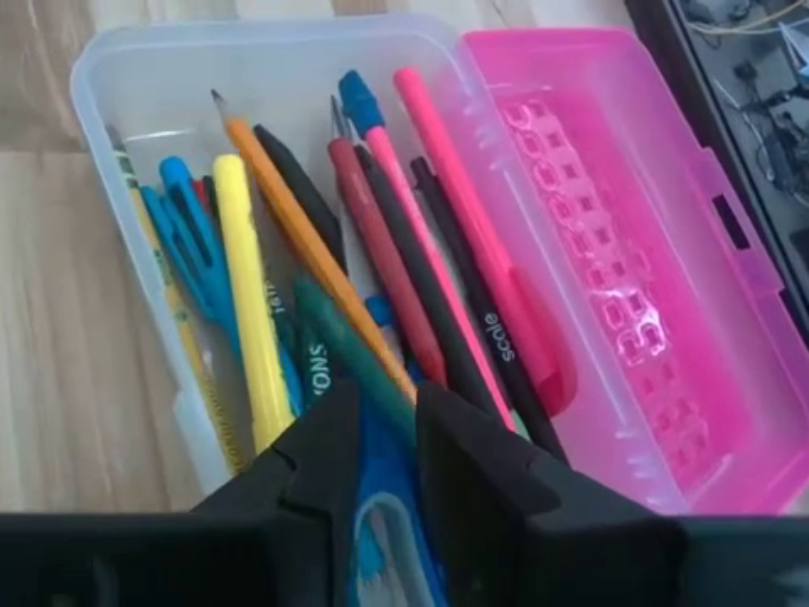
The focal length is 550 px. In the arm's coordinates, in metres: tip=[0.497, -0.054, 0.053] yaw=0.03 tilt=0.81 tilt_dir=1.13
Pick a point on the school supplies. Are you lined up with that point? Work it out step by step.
School supplies: at (346, 292)
Where the gripper would land, going straight down: (279, 433)
Error right in the image: about 0.010 m
Error up in the image: about 0.038 m
Image right, in the arm's axes = (cos(yaw), sin(yaw)) = (cos(0.03), sin(0.03)) = (1.000, 0.030)
Image up, in the arm's axes = (-sin(yaw), cos(yaw)) = (-0.030, 1.000)
Move = error right * image right + error up * image up = 0.010 * (1.000, 0.030) + 0.038 * (-0.030, 1.000) = (0.009, 0.038) m
Target = tip + move = (0.497, -0.054) + (0.009, 0.038) = (0.506, -0.016) m
Length of the move = sqrt(0.009^2 + 0.038^2) = 0.039 m
Lined up (within 0.02 m)? 0.039 >= 0.02, so no
